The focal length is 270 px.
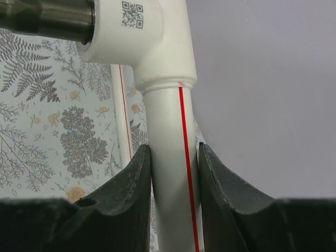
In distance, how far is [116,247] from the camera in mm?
59

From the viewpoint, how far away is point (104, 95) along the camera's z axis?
0.544 metres

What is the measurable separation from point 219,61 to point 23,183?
44.6 centimetres

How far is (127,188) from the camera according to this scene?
0.287 ft

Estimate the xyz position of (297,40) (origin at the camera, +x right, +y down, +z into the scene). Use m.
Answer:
(0.235, -0.155, 0.471)

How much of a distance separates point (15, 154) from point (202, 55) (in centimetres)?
42.5

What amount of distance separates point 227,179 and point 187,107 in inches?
2.00

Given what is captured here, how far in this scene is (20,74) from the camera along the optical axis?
1.477 feet

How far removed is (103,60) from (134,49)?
0.015m

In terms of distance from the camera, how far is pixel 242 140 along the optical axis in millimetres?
651

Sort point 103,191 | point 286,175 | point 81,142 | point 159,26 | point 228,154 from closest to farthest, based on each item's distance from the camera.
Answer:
1. point 103,191
2. point 159,26
3. point 81,142
4. point 286,175
5. point 228,154

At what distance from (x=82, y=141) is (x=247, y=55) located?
370 millimetres

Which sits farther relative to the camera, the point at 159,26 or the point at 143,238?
the point at 159,26

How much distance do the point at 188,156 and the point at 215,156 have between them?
1.5cm

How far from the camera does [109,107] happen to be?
0.547 metres

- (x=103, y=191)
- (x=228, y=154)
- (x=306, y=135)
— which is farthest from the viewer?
(x=228, y=154)

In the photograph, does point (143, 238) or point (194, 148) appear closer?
point (143, 238)

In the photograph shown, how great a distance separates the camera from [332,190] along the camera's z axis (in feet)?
1.810

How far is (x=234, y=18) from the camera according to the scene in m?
0.530

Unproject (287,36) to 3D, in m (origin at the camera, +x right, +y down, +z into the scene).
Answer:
(0.221, -0.166, 0.478)

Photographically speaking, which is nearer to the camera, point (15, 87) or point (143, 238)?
point (143, 238)

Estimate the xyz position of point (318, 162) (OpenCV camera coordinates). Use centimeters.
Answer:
(31.4, 7.5, 54.5)

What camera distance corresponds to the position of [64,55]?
501 millimetres
